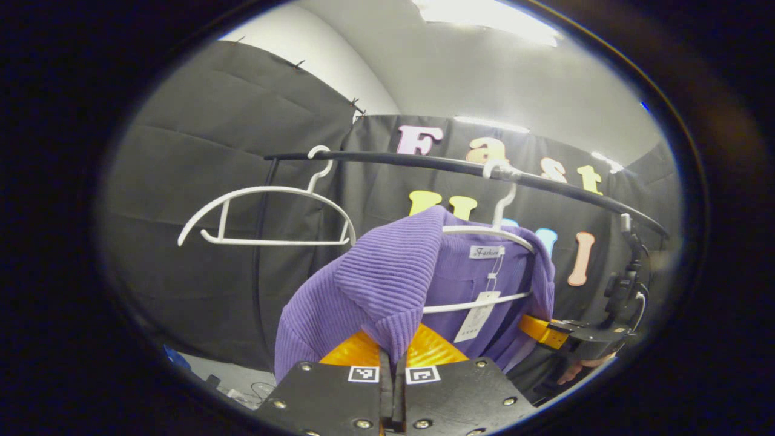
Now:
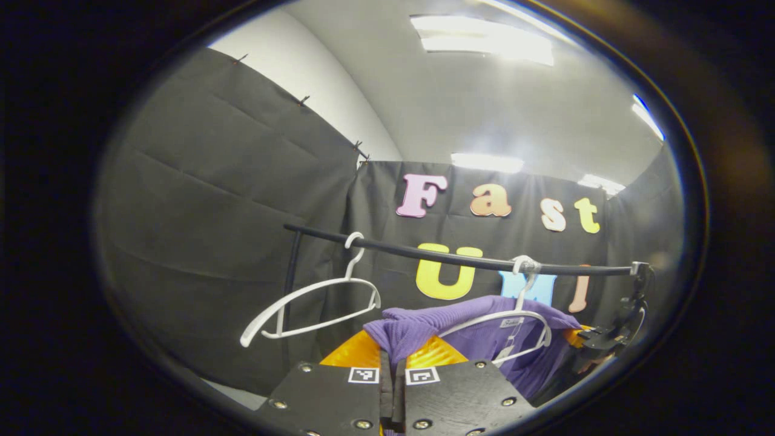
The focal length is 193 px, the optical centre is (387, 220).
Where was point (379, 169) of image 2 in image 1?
[375, 122]
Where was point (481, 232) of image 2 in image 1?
[475, 183]
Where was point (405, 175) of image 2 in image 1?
[401, 127]
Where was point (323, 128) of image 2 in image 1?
[318, 85]
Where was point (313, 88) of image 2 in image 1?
[311, 56]
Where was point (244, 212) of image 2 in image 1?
[237, 163]
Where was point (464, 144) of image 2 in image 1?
[463, 104]
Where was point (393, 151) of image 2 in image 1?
[392, 108]
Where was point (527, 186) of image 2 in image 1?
[527, 143]
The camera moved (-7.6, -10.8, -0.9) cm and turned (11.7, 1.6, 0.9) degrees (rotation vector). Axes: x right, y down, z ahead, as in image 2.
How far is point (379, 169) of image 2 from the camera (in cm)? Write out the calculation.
Same point in image 1: (375, 122)
Lens distortion: too large to triangulate
Depth ≈ 133.7 cm
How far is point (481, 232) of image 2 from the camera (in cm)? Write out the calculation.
Same point in image 1: (475, 183)
Lens distortion: too large to triangulate
Depth ≈ 95.7 cm
